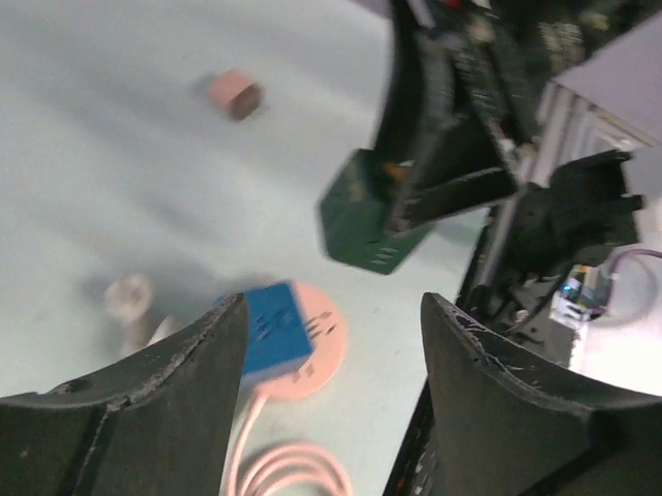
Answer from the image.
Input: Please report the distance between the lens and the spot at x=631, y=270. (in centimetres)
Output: 53.6
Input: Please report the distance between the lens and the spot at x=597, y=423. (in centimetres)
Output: 4.7
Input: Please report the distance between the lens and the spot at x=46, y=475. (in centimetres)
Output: 5.3
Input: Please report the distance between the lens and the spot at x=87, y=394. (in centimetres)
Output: 6.8
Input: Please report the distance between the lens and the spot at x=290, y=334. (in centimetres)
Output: 31.6
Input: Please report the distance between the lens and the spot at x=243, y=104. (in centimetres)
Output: 48.8
